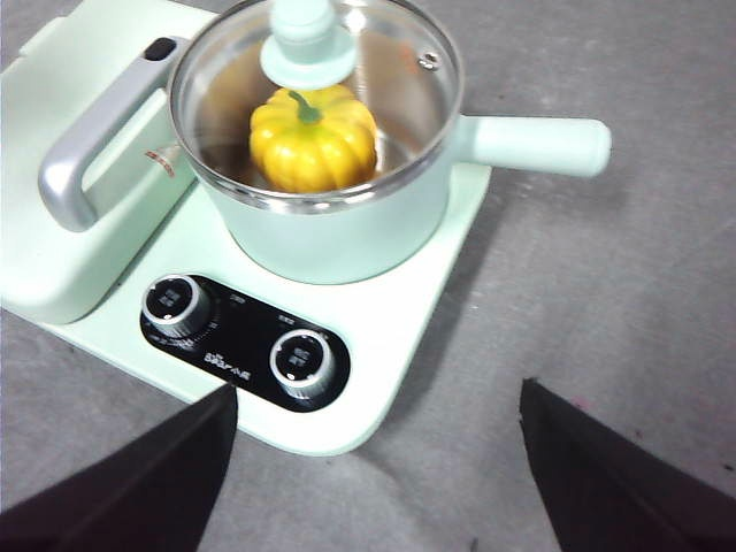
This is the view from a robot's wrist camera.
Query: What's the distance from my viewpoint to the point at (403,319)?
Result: 30.9 centimetres
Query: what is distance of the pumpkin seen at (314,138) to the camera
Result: 31.3 centimetres
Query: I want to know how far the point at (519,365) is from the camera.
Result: 35.0 centimetres
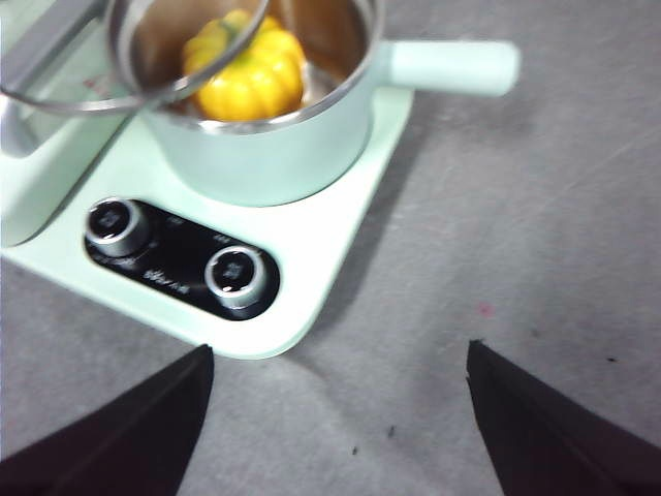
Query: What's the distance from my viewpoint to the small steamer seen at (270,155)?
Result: 26.1 centimetres
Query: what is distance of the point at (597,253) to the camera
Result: 35.9 centimetres
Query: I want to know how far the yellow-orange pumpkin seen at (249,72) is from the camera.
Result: 29.8 centimetres
